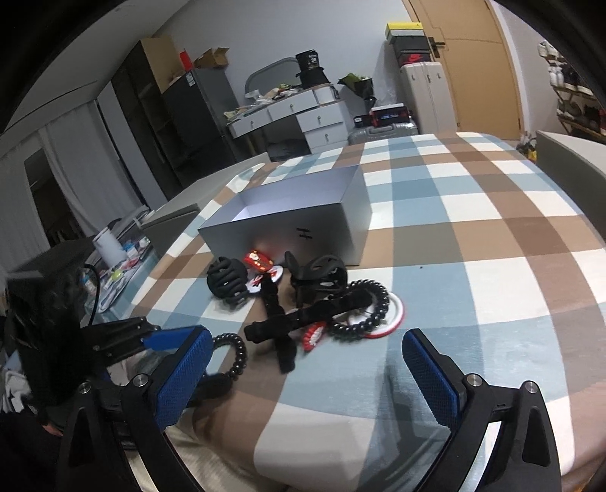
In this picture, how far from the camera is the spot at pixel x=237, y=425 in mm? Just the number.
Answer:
123
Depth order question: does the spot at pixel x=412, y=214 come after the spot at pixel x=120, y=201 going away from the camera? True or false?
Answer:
False
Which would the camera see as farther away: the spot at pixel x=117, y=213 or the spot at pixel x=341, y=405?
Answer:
spot at pixel x=117, y=213
